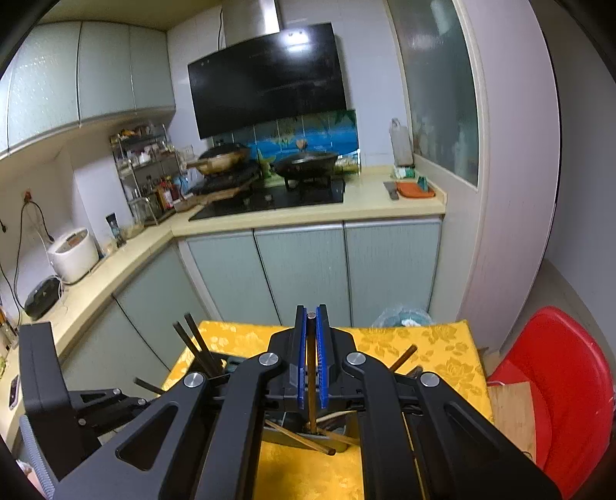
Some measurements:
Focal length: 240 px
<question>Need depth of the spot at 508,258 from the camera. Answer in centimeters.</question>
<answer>53.1 cm</answer>
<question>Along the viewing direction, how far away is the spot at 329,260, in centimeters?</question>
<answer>95.7 cm</answer>
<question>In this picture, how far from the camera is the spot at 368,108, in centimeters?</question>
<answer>107.7 cm</answer>
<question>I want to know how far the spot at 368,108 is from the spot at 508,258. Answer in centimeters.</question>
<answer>101.2 cm</answer>
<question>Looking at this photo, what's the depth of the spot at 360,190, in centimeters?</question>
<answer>100.8 cm</answer>
